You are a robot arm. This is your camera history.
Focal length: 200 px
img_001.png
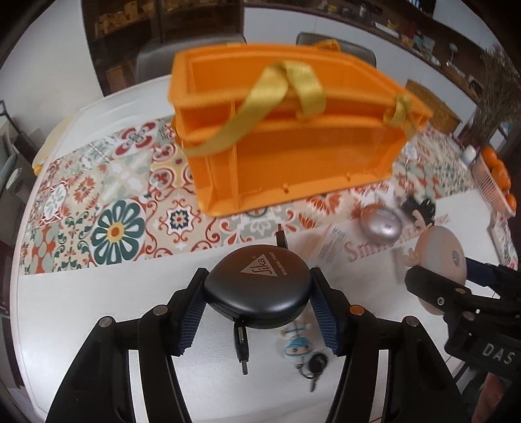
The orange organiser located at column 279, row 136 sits 6.3 inches from the camera.
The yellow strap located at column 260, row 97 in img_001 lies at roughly 4.1 inches from the camera.
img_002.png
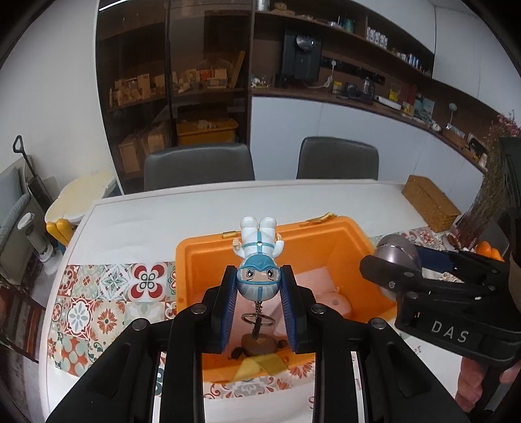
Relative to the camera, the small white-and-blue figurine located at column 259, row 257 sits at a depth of 4.3 inches.
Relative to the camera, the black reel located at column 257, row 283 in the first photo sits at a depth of 3.9 inches.
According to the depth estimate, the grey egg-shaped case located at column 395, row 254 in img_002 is 5.0 inches from the camera.
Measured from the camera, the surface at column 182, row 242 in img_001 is 8.3 inches away.
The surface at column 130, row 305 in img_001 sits 6.7 inches from the camera.
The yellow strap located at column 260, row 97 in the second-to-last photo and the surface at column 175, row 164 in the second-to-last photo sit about 8.0 inches from each other.
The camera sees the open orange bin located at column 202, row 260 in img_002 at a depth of 11.4 inches.
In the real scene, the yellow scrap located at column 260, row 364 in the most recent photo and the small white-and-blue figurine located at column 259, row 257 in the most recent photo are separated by 4.8 inches, point to point.
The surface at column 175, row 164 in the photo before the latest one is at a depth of 10.5 inches.
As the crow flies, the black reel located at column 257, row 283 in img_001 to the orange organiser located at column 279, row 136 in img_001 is 4.8 inches.
